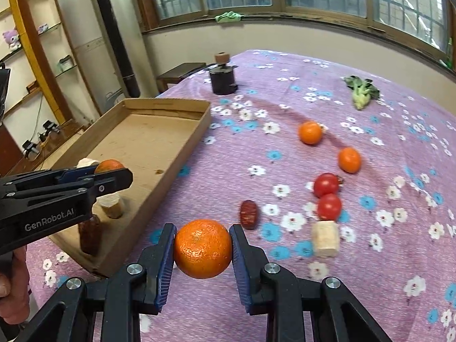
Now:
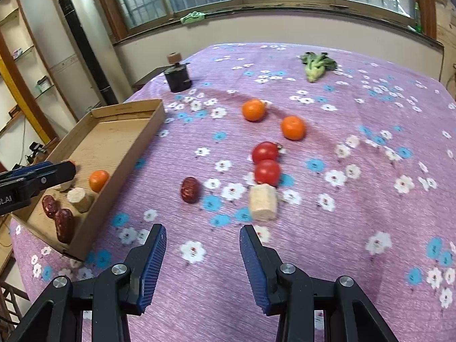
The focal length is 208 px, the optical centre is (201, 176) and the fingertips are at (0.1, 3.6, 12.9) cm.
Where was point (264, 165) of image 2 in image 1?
[329, 200]
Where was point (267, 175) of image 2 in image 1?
[331, 211]
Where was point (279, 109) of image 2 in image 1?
[334, 136]
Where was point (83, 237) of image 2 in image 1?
[116, 253]
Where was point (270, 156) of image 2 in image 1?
[332, 189]
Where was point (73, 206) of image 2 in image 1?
[102, 211]
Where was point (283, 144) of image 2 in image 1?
[340, 175]
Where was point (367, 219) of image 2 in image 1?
[408, 263]
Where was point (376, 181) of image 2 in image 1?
[419, 228]
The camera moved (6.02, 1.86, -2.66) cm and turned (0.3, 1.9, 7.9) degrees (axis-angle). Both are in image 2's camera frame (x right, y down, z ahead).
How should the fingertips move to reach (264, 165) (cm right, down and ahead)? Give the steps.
In image 1: (329, 200)
Lens distortion: too large to triangulate
Depth by eye ≈ 21.0 cm
Right of the camera ≈ 6.6 cm
Down from the camera ≈ -1.1 cm
From the fingertips = (right, down, depth) - fingertips = (6.6, -1.1, 21.0) - (0.1, 3.6, 12.9) = (6.5, -4.7, 8.1) cm
If I closed now, would that point be between the fingertips? no
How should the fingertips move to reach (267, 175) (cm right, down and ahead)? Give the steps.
In image 1: (331, 211)
Lens distortion: too large to triangulate
Depth by eye ≈ 20.7 cm
Right of the camera ≈ 6.8 cm
Down from the camera ≈ 0.0 cm
From the fingertips = (right, down, depth) - fingertips = (6.8, 0.0, 20.7) - (0.1, 3.6, 12.9) = (6.7, -3.6, 7.8) cm
If I closed now, would that point be between the fingertips? no
